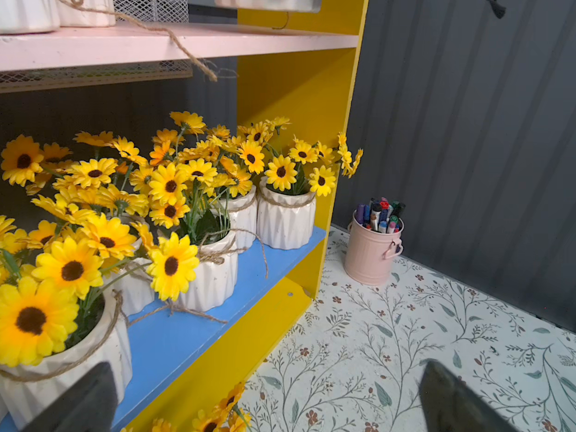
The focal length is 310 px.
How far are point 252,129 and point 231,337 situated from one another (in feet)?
0.961

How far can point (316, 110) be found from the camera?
1.448 ft

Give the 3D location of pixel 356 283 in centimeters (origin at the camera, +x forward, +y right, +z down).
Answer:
(63.3, 13.1, 12.4)

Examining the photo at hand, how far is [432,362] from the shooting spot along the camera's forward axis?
0.100 metres

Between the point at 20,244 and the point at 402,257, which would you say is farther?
the point at 402,257

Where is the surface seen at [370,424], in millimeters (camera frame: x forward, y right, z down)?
(419, 103, 249)

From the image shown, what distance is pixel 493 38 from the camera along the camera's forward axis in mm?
550

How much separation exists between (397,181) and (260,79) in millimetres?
412

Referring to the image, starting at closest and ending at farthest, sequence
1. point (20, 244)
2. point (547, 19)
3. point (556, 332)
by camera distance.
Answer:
point (20, 244), point (547, 19), point (556, 332)

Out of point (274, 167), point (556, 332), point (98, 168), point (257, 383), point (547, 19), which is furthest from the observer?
point (556, 332)

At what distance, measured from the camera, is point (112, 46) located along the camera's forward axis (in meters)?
0.149

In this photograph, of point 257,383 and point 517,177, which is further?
point 517,177

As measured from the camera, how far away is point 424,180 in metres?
0.703

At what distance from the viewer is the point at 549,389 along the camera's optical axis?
19.42 inches

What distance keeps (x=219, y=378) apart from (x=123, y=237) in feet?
0.979

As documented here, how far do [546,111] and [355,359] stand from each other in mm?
501

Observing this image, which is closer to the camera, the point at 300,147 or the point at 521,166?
the point at 300,147

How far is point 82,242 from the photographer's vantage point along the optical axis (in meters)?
0.185

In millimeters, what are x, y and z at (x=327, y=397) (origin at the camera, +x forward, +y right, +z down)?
(442, 51, 231)

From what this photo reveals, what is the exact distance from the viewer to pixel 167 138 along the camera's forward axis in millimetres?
347

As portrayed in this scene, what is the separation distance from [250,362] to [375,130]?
1.740 ft

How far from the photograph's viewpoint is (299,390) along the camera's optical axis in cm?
44.4

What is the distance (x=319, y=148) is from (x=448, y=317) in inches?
15.26
